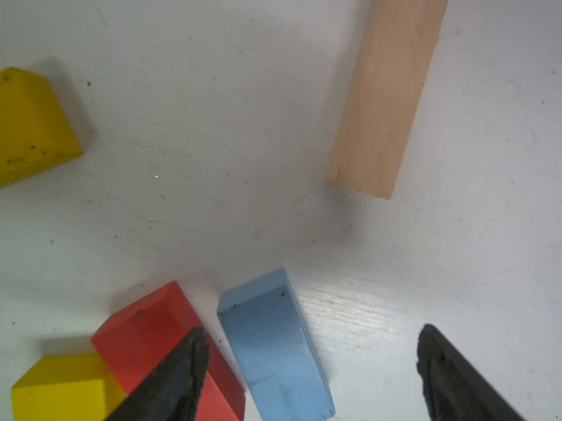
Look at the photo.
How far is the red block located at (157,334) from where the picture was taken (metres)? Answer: roughly 0.106 m
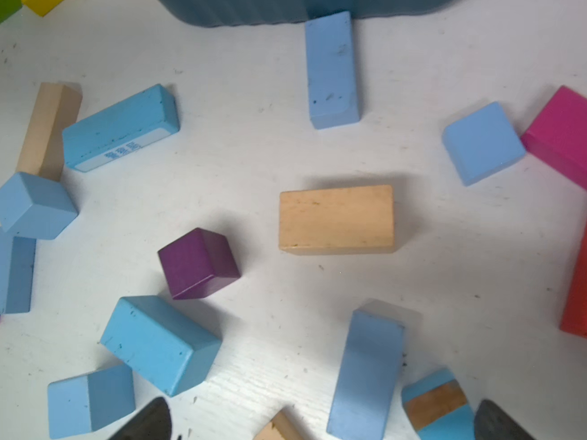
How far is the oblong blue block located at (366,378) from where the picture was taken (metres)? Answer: roughly 0.156 m
